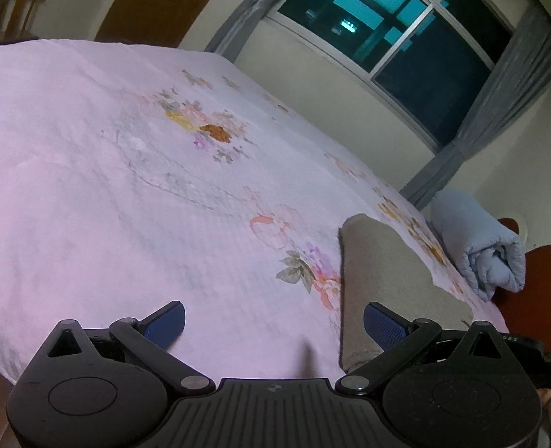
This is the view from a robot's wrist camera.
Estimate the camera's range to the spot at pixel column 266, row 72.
1.58 m

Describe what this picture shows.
A robot gripper's black fingers are in front of a bed with a pale floral sheet, a folded greyish-beige cloth and a light-blue bundle, with a curtained window behind.

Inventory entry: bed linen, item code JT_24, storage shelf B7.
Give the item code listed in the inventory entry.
JT_24

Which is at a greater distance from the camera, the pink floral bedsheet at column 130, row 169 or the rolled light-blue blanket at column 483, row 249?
the rolled light-blue blanket

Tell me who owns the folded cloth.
Can't tell from the photo.

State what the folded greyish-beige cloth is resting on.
The folded cloth is resting on a bed covered with a pale pink floral sheet.

